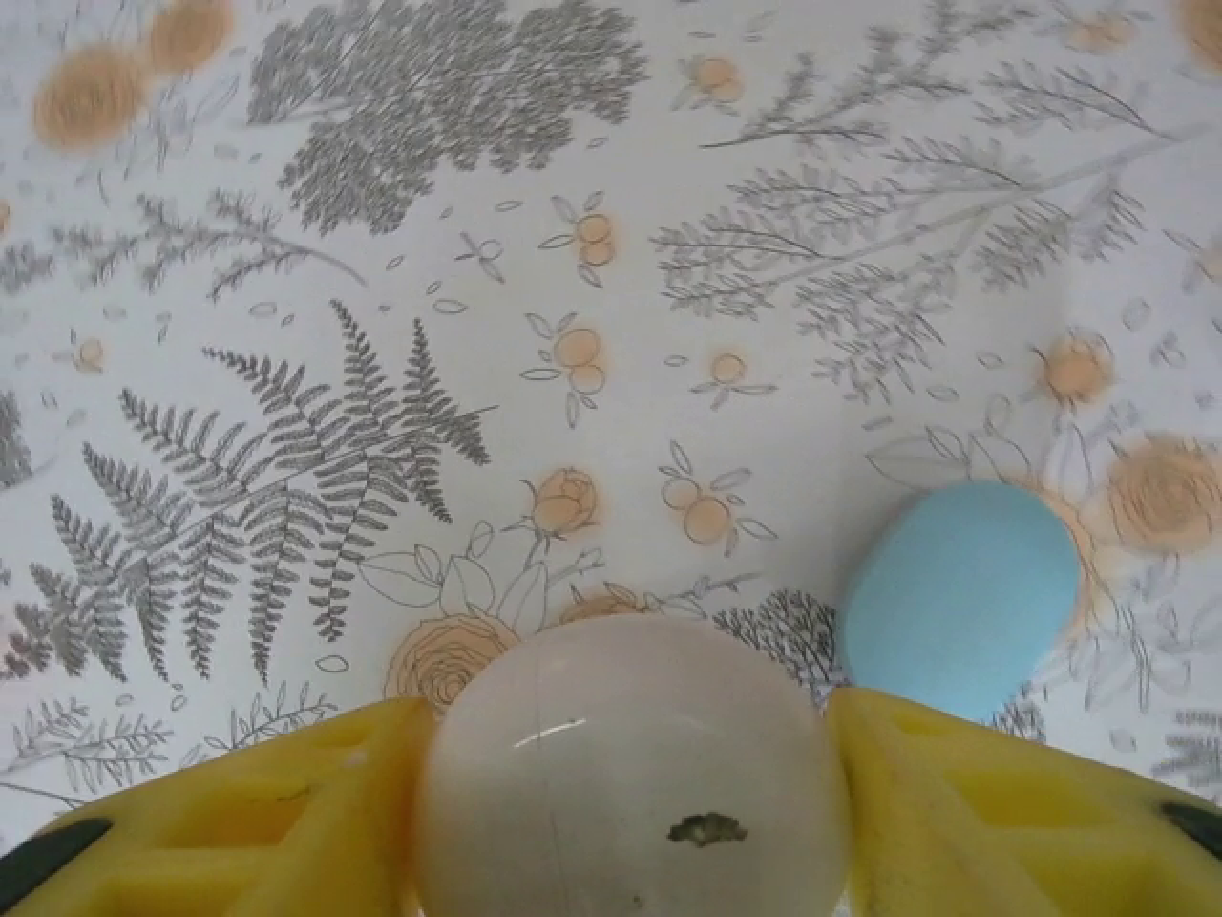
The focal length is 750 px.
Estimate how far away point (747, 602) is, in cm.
19.3
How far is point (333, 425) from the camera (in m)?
0.218
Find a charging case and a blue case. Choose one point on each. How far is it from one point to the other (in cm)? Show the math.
Charging case: pixel (631, 812), depth ≈ 7.1 cm
Blue case: pixel (959, 598), depth ≈ 16.3 cm
Gap in the image plane ≈ 7.4 cm
Depth gap = 16.3 − 7.1 = 9.2 cm
Total distance = √(gap in the image plane² + depth gap²) = √(7.4² + 9.2²) = 11.8 cm
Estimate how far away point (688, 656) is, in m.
0.078
